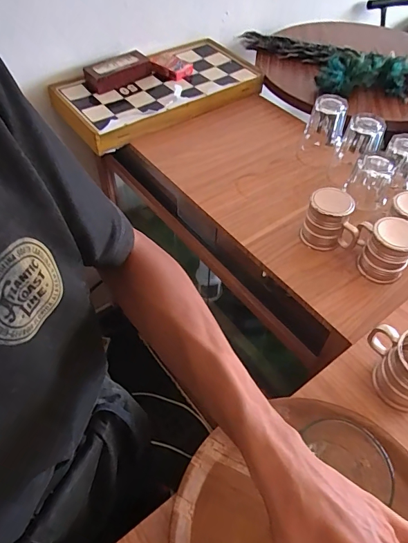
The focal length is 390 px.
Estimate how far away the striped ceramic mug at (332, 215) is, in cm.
70.2
